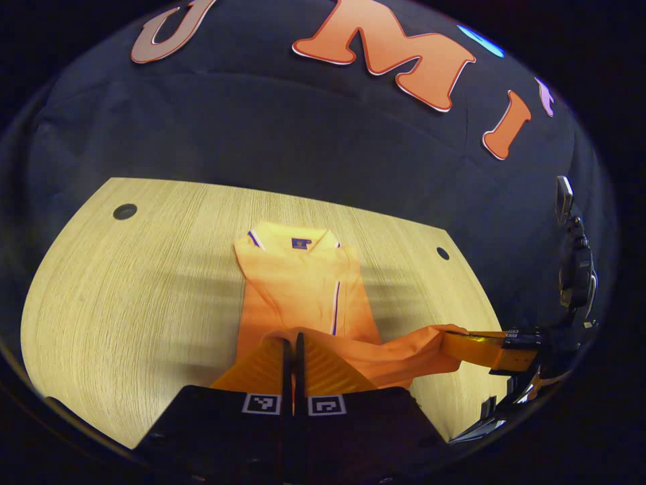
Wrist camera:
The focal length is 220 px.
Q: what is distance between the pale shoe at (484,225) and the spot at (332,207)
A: I'd need a view that shows the pale shoe, and this one doesn't.
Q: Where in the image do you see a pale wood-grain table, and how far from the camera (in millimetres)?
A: (133,303), 214 millimetres
